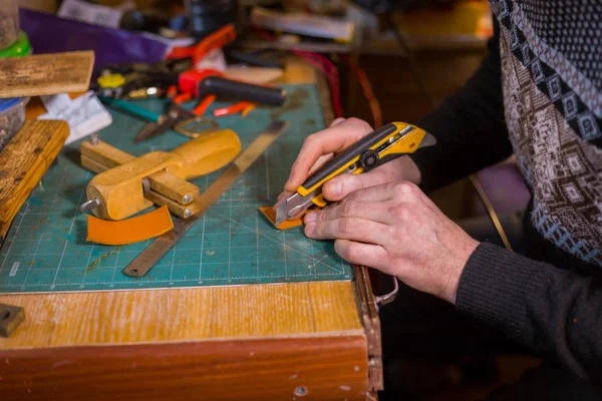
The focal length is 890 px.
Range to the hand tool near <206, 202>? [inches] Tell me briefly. 36.1 inches or so.
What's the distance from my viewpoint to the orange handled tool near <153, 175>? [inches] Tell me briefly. About 35.0 inches.
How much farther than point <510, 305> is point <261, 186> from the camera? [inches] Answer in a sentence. It's 5.5 inches farther away.
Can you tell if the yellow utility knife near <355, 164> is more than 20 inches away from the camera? Yes.
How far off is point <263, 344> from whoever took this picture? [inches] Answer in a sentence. It's about 29.6 inches away.
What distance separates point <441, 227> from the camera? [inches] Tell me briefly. 32.4 inches from the camera.
